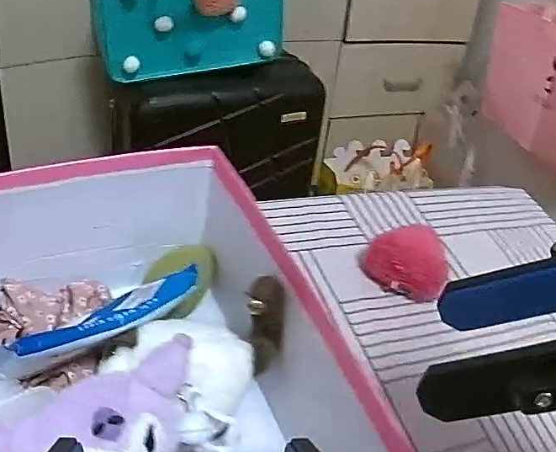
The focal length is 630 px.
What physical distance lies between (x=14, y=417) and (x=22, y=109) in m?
0.957

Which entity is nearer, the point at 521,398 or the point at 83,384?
the point at 521,398

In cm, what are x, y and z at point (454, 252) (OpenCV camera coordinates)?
(15.4, 2.0, 53.2)

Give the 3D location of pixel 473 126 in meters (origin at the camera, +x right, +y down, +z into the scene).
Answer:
(0.453, -0.234, 1.389)

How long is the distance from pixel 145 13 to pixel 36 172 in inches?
24.29

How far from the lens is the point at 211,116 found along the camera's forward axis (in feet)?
3.251

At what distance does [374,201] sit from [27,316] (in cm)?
33.4

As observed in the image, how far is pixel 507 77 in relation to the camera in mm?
1180

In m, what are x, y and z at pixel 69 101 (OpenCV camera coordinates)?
(-0.379, -0.239, 1.108)

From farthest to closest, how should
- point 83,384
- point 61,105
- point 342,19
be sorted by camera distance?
point 342,19 → point 61,105 → point 83,384

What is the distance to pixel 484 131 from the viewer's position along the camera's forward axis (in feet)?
4.471

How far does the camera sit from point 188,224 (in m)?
0.416

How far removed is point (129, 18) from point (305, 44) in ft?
1.500

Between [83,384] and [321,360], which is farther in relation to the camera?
[321,360]

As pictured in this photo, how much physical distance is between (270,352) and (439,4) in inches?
46.27

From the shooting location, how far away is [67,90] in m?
1.095

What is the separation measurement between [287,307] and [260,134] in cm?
75.3

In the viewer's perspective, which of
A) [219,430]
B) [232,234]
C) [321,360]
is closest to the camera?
[321,360]

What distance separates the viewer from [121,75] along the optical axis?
0.942 m

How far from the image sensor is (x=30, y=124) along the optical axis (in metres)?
1.105

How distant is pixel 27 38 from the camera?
1.000 metres

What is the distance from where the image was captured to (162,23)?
2.993 ft
